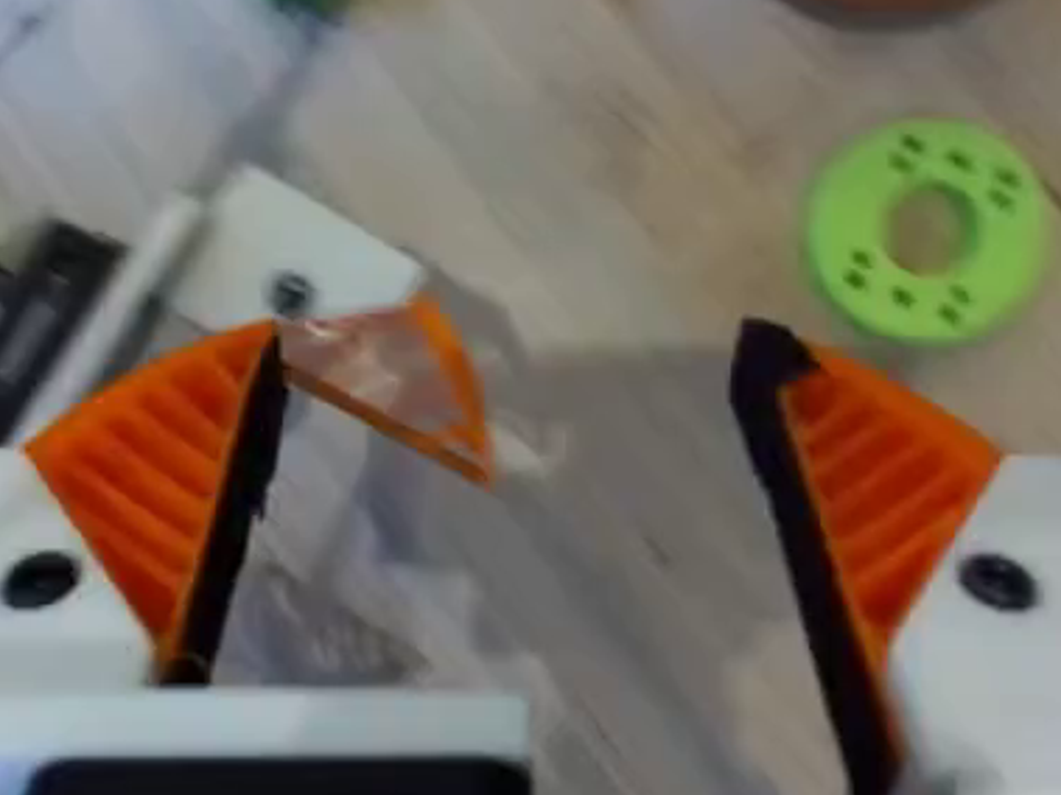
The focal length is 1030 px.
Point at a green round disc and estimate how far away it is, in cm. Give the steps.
Position in the image: (947, 306)
Endpoints: (807, 232), (1045, 232)
Size in the image = 1045 - 807 = 238 px
Physical size ~ 8.9 cm
Distance from the camera = focal length * physical size / size in the image = 1030 * 8.9 / 238 = 38.5 cm
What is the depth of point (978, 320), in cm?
38.9
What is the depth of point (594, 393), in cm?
41.8
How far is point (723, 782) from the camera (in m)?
0.411
